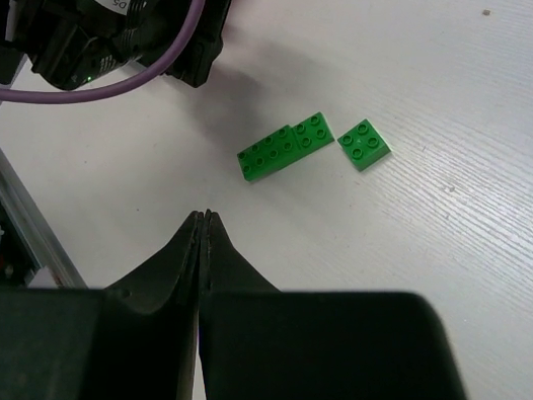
To get the small green brick at x=364, y=143 to the horizontal middle of the wrist-camera image, which way does it need to be moved sideways?
Answer:
left
Does the small green brick at x=364, y=143 measure less than 0.6in in width? True or false?
Answer:
False.
Where the green strip at x=288, y=149 currently is, that's where the small green brick at x=364, y=143 should go; what's the move in the camera's left/right, up/down and forward/back directions? Use inches.
Answer:
2.4 left / 0.1 down / 1.4 forward
